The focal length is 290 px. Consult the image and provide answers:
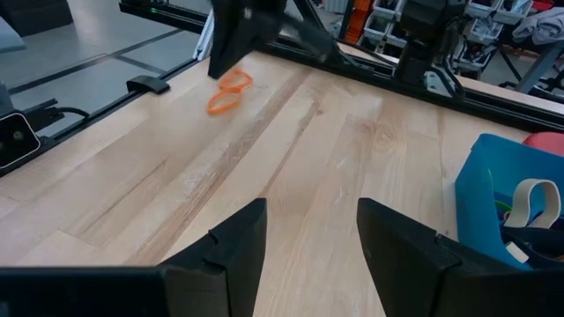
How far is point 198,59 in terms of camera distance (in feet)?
1.68

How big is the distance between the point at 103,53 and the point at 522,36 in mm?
2842

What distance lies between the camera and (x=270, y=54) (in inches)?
22.55

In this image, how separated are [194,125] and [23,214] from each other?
7.51 inches

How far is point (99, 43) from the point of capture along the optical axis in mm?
2366

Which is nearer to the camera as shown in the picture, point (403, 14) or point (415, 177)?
point (415, 177)

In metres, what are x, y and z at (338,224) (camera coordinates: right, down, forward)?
(0.055, 0.065, 0.285)

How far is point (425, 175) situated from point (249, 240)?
0.34 m

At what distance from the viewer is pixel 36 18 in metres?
2.32

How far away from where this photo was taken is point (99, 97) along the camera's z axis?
180.2 cm

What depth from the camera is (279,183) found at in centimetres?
31.6

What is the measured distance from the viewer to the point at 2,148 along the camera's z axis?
0.26 m

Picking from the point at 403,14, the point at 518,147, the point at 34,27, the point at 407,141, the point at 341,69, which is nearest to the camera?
the point at 518,147

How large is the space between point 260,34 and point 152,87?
0.21 metres

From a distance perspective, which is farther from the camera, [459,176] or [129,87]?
[129,87]

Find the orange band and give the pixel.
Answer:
(231, 84)

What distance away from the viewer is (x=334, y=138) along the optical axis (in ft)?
1.29

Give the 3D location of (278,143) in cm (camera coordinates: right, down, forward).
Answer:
(-0.6, -2.1, 36.6)
